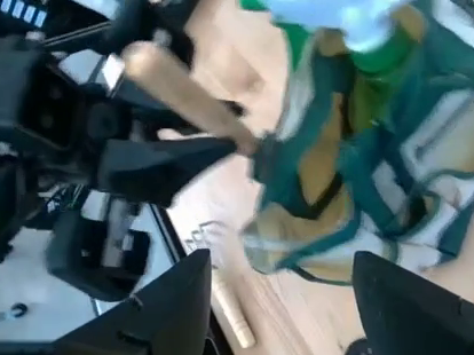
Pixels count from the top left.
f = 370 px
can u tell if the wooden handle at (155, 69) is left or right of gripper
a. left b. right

a

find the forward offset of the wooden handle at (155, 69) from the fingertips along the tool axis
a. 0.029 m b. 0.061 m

b

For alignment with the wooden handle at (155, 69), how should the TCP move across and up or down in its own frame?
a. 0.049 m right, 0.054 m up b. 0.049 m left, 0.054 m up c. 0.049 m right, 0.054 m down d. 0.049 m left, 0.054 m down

b

